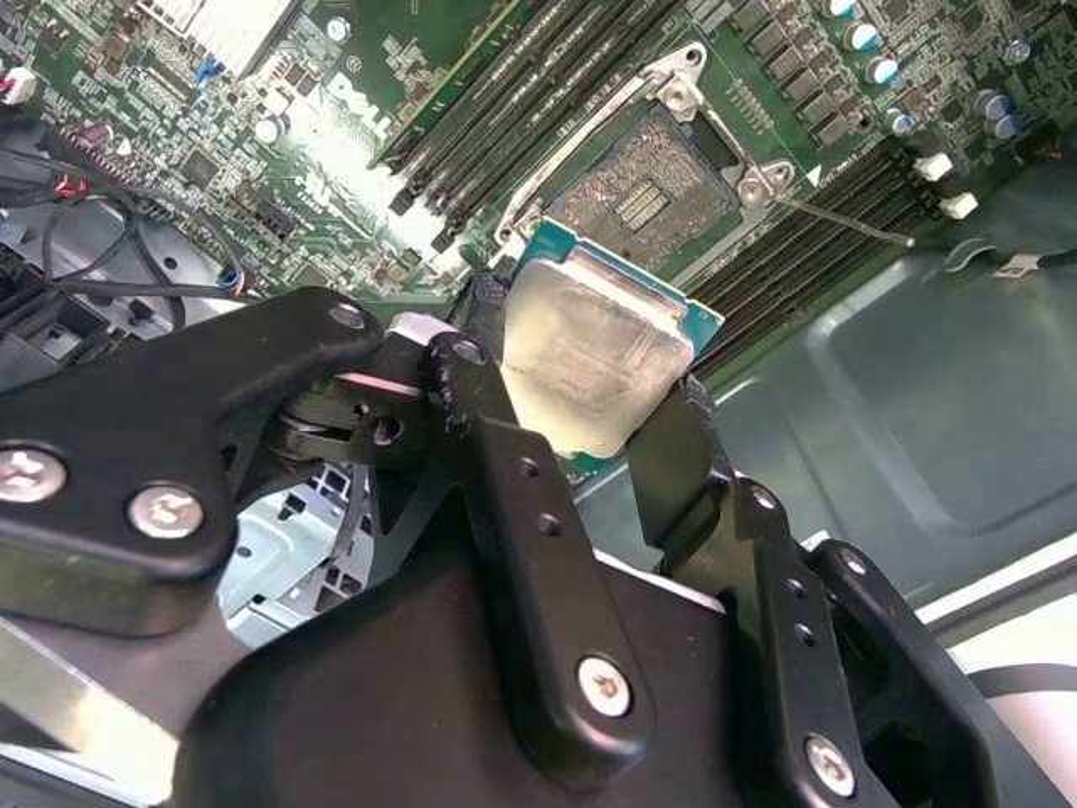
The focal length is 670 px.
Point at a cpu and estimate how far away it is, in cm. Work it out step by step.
Pixel: (591, 349)
Endpoints: (504, 303), (663, 398)
Apparent size = sqrt((663 - 504)**2 + (398 - 303)**2) = 185 px
True size ~ 4.1 cm
Distance = focal length * true size / apparent size = 670 * 4.1 / 185 = 14.8 cm
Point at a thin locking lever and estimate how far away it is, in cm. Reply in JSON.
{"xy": [843, 219], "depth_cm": 26.1}
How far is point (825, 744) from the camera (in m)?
0.07
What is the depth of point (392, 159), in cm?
24.8
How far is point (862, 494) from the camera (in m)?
0.22
